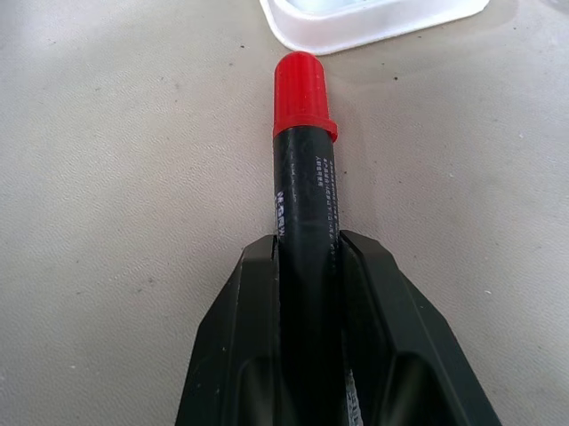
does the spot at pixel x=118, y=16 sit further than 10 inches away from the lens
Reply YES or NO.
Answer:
NO
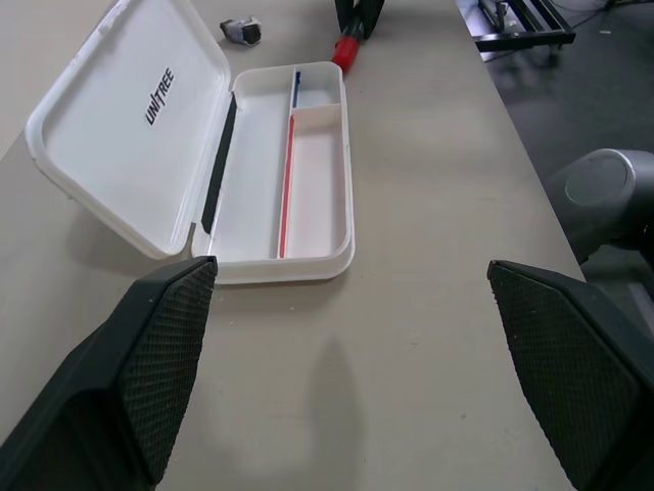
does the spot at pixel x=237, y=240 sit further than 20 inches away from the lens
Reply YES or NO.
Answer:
NO
